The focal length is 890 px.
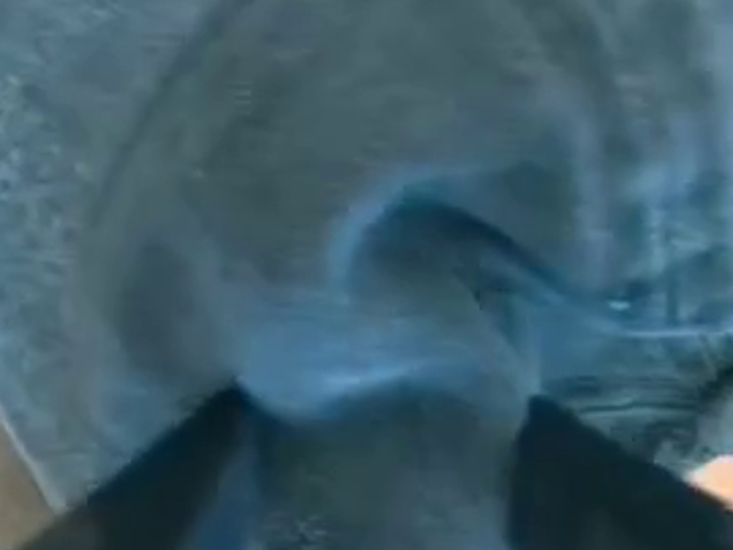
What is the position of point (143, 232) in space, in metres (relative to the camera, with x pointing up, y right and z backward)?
(0.005, -0.027, -0.107)

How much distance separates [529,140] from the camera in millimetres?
99

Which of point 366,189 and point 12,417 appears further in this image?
point 12,417

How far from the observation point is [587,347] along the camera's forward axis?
11.6cm

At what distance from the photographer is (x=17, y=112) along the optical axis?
0.373 feet

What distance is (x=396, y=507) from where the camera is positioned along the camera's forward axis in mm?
112

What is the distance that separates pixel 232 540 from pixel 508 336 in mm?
41

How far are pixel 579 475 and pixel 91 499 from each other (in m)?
0.045

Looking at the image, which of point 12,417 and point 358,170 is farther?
point 12,417

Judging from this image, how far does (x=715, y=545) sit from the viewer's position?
0.226ft

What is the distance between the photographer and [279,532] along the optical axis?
113mm

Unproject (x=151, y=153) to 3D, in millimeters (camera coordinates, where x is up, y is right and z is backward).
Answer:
(15, -26, -107)

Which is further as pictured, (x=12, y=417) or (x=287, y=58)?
(x=12, y=417)

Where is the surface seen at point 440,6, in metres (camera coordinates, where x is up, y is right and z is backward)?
(0.029, 0.008, -0.099)

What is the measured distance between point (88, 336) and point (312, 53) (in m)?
0.047

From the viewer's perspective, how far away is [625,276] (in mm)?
108

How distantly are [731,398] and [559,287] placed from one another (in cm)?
3.5

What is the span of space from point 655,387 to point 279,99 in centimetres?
6.4

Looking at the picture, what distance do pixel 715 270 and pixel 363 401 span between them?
0.044 metres

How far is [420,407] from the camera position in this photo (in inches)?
4.26

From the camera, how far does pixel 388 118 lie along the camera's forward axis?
0.099 metres
